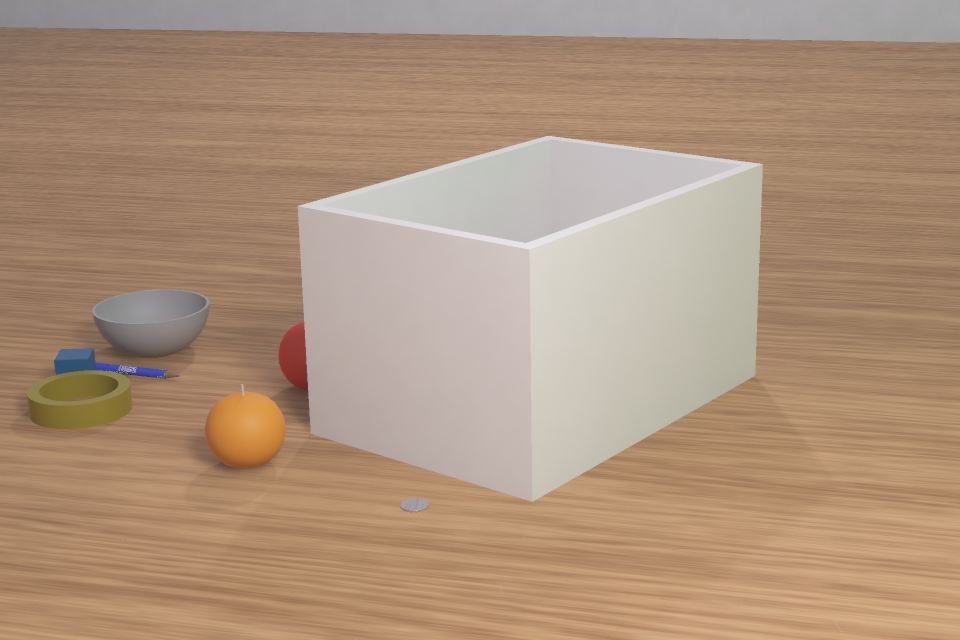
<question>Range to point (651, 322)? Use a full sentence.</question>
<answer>Point (651, 322) lies at roughly 1.42 m from the camera.</answer>
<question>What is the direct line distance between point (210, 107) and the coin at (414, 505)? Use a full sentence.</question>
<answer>The actual distance between point (210, 107) and the coin at (414, 505) is close to 1.99 m.</answer>
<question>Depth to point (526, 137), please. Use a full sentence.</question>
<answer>The estimated depth of point (526, 137) from the camera is 2.79 m.</answer>
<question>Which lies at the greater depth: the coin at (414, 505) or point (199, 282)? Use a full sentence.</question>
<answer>Between the coin at (414, 505) and point (199, 282), the greater distance from the camera belongs to point (199, 282).</answer>
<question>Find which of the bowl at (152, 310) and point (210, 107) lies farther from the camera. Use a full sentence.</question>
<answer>Between the bowl at (152, 310) and point (210, 107), the one lying at greater depth is point (210, 107).</answer>
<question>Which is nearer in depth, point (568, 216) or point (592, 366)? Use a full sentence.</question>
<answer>Between point (592, 366) and point (568, 216), the nearer to the camera turns out to be point (592, 366).</answer>
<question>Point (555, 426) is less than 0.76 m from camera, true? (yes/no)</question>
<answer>No</answer>
